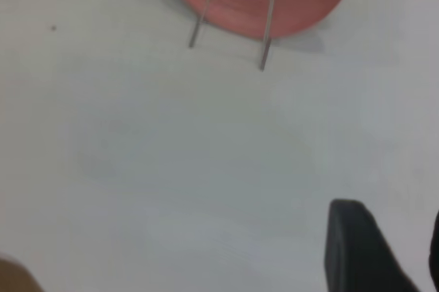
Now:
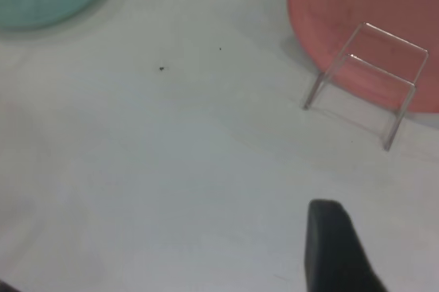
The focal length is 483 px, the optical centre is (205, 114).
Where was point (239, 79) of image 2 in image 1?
[128, 30]
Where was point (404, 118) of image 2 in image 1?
[271, 46]
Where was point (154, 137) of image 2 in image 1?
[56, 85]
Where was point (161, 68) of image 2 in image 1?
[52, 28]
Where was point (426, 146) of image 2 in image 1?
[292, 63]
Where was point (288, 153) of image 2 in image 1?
[182, 83]
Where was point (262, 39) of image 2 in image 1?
out of view
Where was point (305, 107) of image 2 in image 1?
[190, 46]
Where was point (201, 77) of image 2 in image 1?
[93, 31]
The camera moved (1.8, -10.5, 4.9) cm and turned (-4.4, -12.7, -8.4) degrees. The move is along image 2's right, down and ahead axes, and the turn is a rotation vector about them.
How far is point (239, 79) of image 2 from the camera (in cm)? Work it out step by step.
Match in image 1: (128, 30)
Lens distortion: small
With the camera's turn undone = (128, 30) rotated by (4.4, 12.7, 8.4) degrees = (251, -11)
Shift in y = -11 - 79 = -90 px
Pixels from centre = -11 - 114 = -125 px
Depth = (focal length × move down - pixels from centre × move ahead) / shift = (483 × (-10.5) - (-125) × 4.9) / (-90) = (-5071.5 - (-612.5)) / (-90) = -4459 / (-90) = 49.5 cm
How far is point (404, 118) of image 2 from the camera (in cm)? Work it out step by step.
Match in image 1: (271, 46)
Lens distortion: small
With the camera's turn undone = (271, 46) rotated by (4.4, 12.7, 8.4) degrees = (400, 22)
Shift in y = 22 - 118 = -96 px
Pixels from centre = 22 - 114 = -92 px
Depth = (focal length × move down - pixels from centre × move ahead) / shift = (483 × (-10.5) - (-92) × 4.9) / (-96) = (-5071.5 - (-450.8)) / (-96) = -4620.7 / (-96) = 48.1 cm
